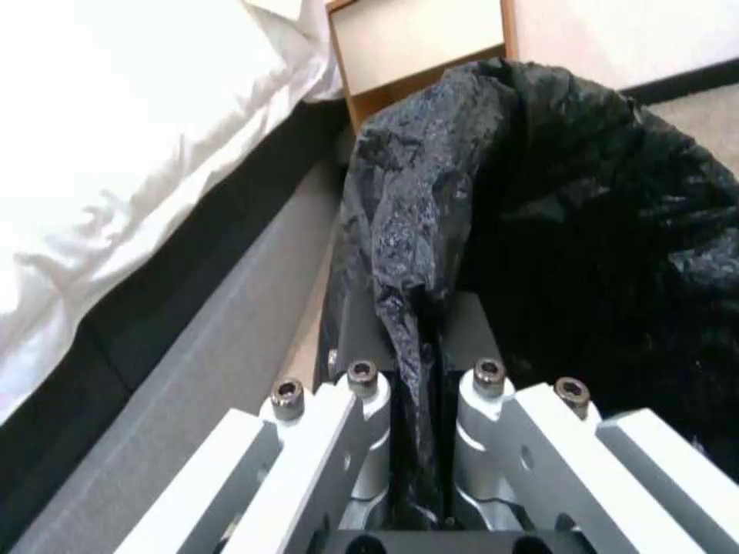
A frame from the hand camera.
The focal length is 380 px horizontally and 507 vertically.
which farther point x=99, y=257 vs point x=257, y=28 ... Point x=257, y=28
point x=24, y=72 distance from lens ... 0.379 meters
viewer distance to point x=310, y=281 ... 0.902 meters
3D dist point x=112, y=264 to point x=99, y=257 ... 0.018 meters
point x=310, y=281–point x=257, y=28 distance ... 0.418 meters
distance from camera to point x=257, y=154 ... 0.723 meters
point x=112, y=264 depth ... 0.438 meters
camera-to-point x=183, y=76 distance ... 0.528 meters
